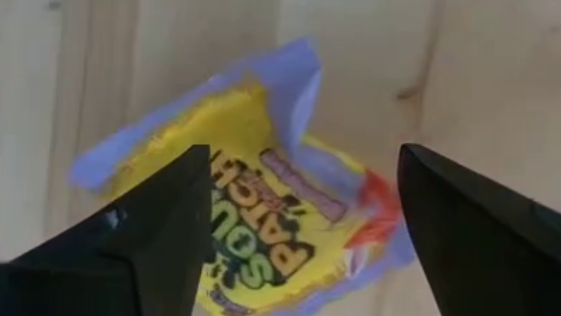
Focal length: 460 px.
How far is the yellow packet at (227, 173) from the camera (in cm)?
12.6
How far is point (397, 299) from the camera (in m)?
0.140
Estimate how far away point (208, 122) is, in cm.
12.4
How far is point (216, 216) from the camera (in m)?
0.121
